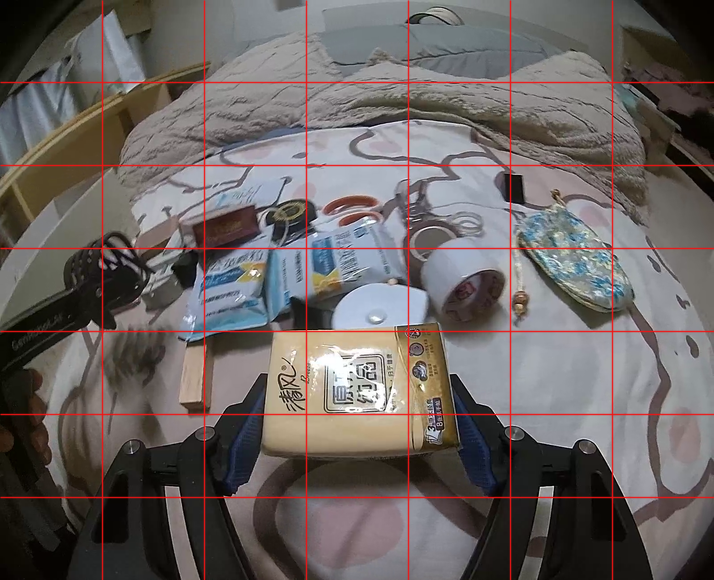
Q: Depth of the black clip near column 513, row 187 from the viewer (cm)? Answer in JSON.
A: {"answer_cm": 23.3}
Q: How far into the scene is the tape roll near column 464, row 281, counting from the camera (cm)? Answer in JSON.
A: {"answer_cm": 13.2}
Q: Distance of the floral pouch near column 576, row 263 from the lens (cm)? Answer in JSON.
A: {"answer_cm": 16.2}
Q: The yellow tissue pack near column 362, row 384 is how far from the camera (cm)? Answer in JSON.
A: {"answer_cm": 9.6}
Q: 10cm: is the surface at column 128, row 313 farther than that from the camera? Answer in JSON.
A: {"answer": true}
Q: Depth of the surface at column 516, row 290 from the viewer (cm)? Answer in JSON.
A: {"answer_cm": 16.3}
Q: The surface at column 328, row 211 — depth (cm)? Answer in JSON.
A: {"answer_cm": 24.3}
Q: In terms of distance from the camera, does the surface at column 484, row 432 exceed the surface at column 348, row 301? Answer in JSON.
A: {"answer": false}
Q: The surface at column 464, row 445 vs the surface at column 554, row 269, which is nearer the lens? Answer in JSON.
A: {"answer": "surface at column 464, row 445"}
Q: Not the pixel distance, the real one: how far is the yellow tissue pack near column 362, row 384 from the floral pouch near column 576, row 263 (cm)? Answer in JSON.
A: {"answer_cm": 18.8}
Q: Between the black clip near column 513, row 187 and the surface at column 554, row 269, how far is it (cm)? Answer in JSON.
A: {"answer_cm": 12.4}
